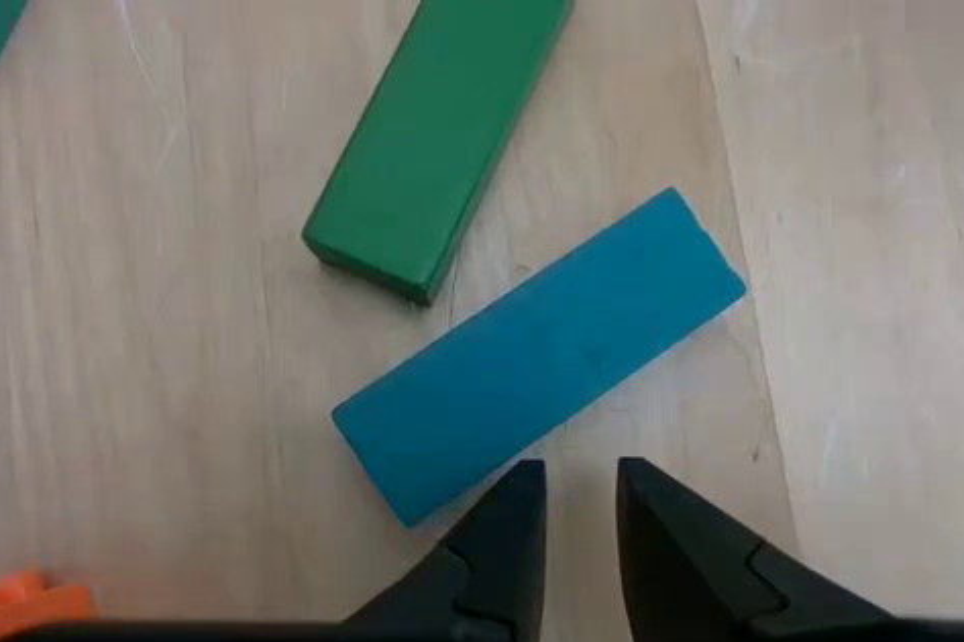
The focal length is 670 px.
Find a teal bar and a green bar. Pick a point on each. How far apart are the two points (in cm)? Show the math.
Teal bar: at (541, 351), depth ≈ 11.3 cm
Green bar: at (439, 145), depth ≈ 11.6 cm
Difference in the image plane ≈ 4.0 cm
Depth difference = 11.6 - 11.3 = 0.3 cm
Straight-line distance = √(difference in the image plane² + depth difference²) = √(4.0² + 0.3²) = 4.0 cm
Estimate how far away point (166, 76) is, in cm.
12.7
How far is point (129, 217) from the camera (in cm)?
12.3
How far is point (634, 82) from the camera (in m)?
0.135
